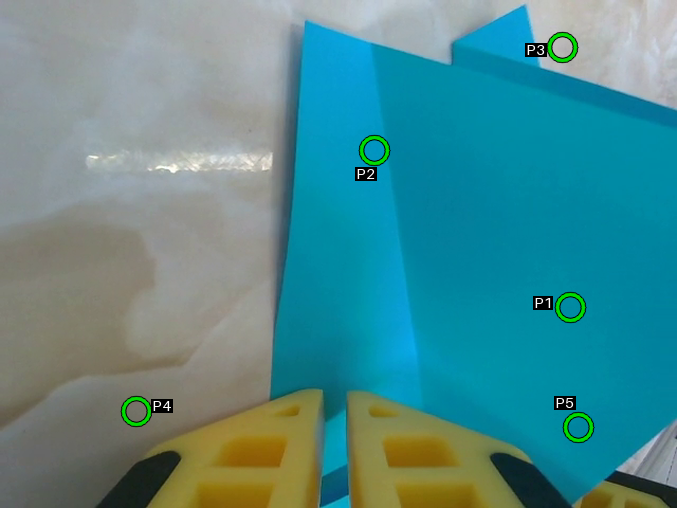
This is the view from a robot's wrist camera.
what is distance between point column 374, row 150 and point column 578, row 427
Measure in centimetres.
roughly 6.7 cm
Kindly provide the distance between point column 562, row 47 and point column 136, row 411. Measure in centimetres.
roughly 15.1 cm
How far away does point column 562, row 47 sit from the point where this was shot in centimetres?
roughly 12.9 cm
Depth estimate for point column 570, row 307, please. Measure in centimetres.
roughly 7.4 cm
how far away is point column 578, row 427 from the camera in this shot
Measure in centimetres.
roughly 8.0 cm
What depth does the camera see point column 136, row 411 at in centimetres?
roughly 6.8 cm
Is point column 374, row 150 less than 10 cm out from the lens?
yes
